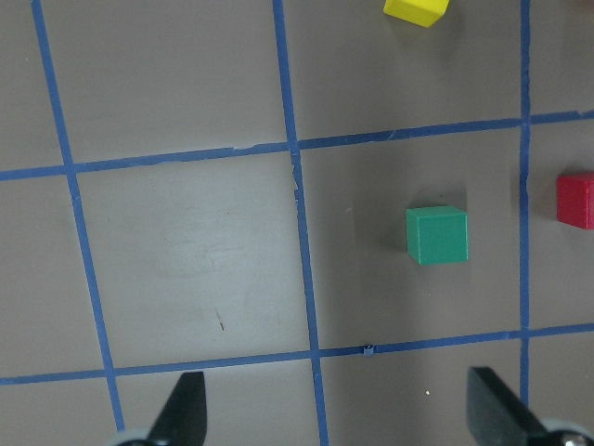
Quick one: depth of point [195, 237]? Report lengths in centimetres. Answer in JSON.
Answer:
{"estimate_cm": 47}
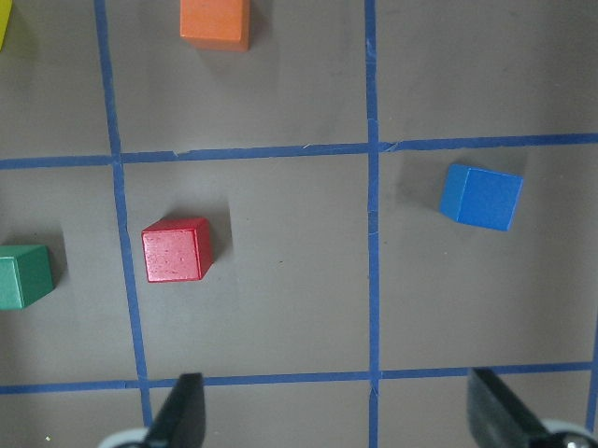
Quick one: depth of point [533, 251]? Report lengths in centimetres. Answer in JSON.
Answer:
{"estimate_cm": 43}
